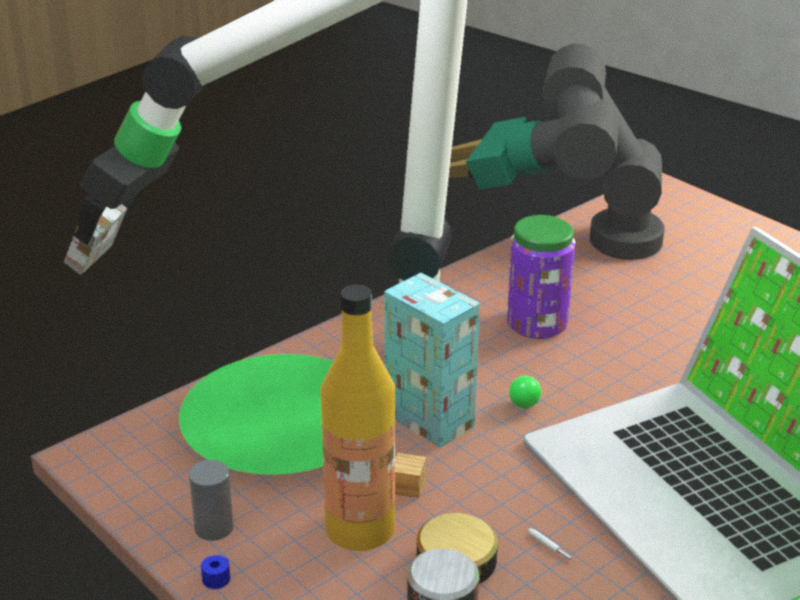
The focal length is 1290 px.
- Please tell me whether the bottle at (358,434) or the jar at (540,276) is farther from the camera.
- the jar
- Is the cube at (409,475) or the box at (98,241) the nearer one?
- the cube
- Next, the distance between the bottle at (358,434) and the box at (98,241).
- about 56 centimetres
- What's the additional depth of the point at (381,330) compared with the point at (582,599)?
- about 42 centimetres
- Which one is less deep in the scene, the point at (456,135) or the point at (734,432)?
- the point at (734,432)
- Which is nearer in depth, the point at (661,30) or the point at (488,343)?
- the point at (488,343)
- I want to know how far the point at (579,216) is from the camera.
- about 202 centimetres
